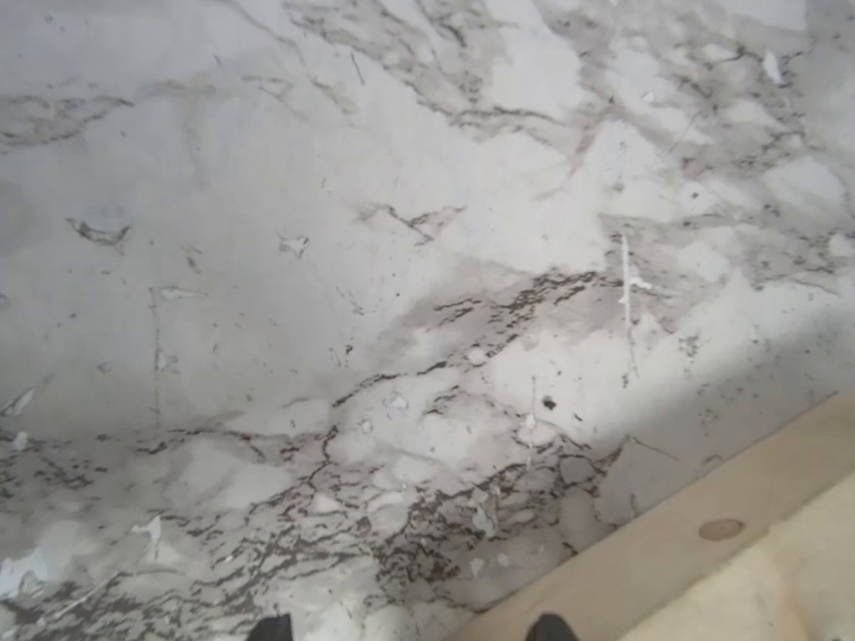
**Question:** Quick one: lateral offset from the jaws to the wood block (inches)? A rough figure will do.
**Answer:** right: 5 in

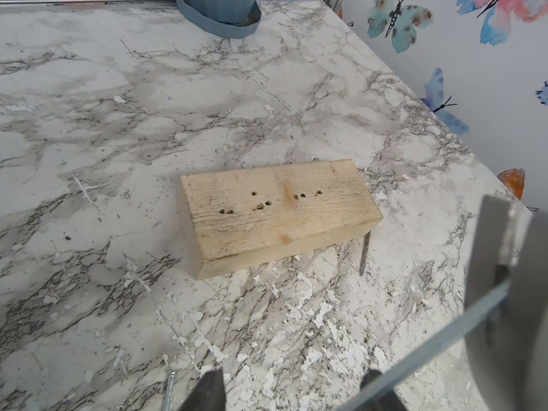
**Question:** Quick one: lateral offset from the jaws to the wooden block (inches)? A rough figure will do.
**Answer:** left: 1 in

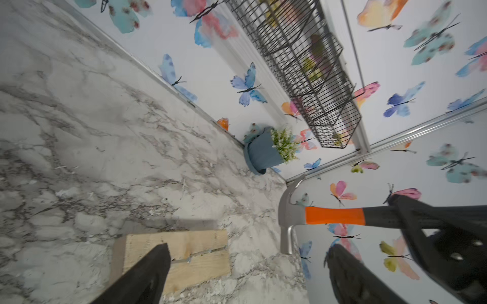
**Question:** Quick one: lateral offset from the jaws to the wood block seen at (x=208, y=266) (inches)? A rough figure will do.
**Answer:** left: 3 in

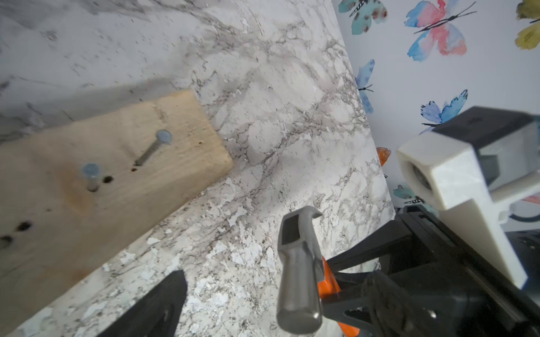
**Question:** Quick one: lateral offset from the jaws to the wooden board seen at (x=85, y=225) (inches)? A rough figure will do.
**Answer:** left: 5 in

